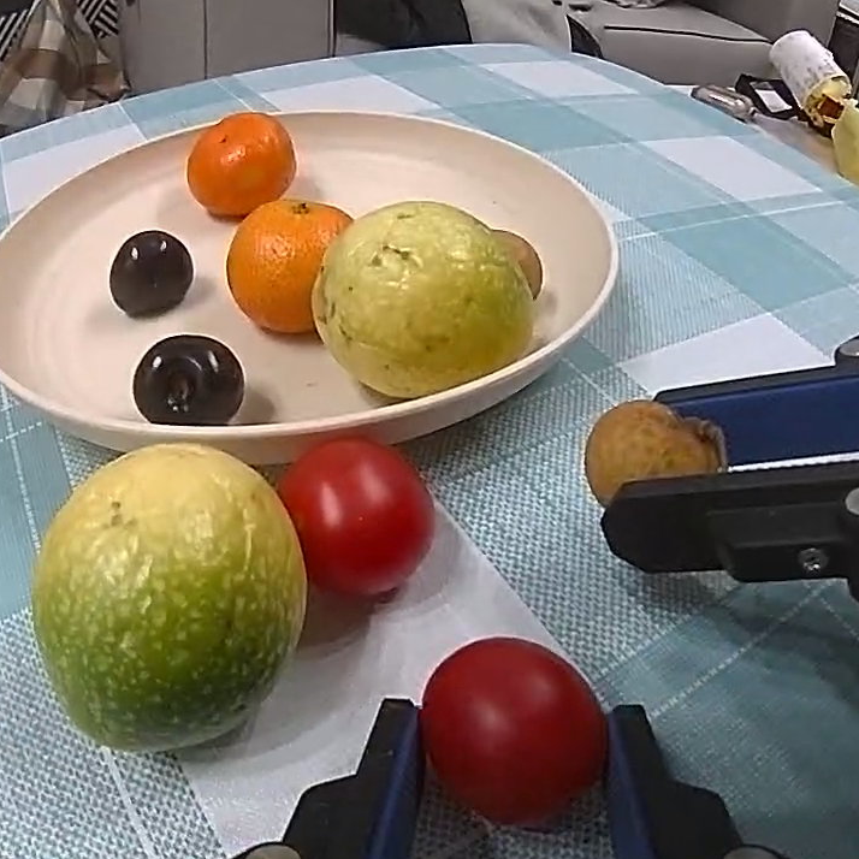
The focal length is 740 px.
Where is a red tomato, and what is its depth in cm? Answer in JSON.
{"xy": [515, 746], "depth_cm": 10.7}
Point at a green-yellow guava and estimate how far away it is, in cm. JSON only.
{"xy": [166, 596], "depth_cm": 9.7}
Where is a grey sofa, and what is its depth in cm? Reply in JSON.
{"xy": [669, 35], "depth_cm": 107.4}
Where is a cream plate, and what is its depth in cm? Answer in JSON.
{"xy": [52, 343], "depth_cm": 18.2}
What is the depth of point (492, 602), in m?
0.15
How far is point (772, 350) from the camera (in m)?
0.23
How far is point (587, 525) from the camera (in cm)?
17.2
